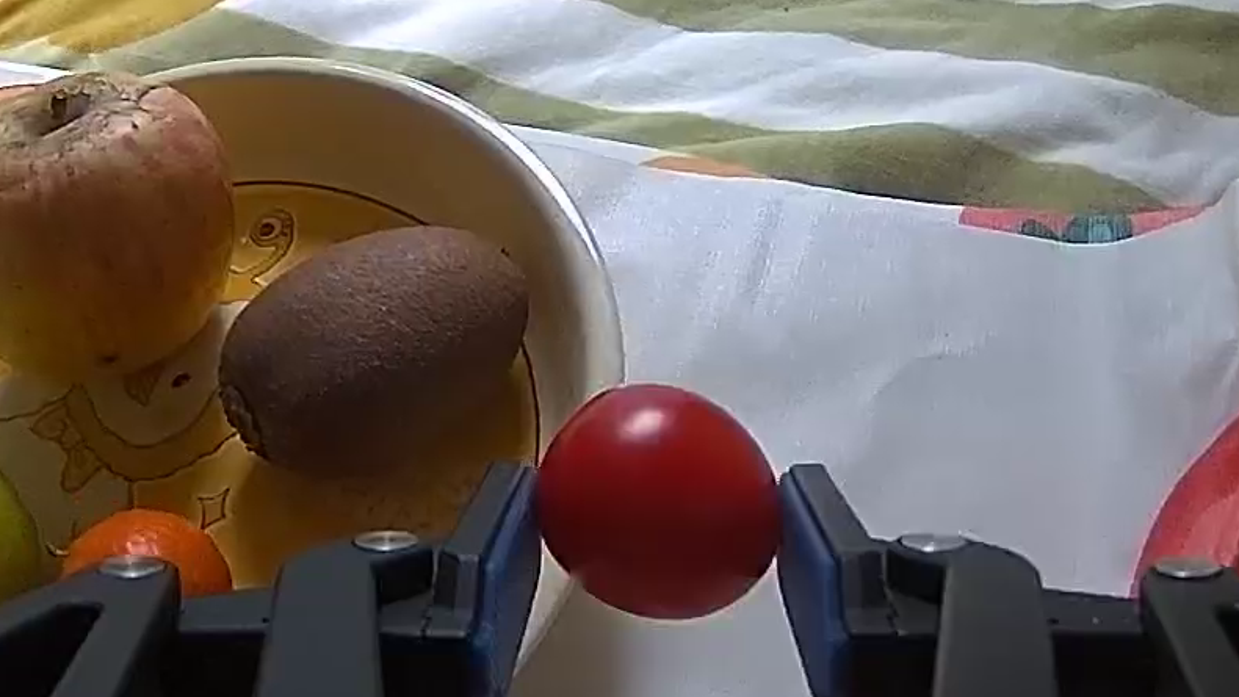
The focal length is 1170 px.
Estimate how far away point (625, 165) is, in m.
0.30
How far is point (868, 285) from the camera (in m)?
0.27
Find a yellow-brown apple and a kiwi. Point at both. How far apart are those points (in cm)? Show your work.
Yellow-brown apple: pixel (74, 220), depth ≈ 21.1 cm
Kiwi: pixel (376, 343), depth ≈ 21.3 cm
Difference across the image ≈ 6.7 cm
Depth difference = 21.3 − 21.1 = 0.2 cm
Distance = √(difference across the image² + depth difference²) = √(6.7² + 0.2²) = 6.7 cm
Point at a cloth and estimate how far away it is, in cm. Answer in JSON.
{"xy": [943, 320], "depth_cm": 25.6}
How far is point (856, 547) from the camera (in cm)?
10.7
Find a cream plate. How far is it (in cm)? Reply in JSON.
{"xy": [586, 273], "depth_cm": 22.8}
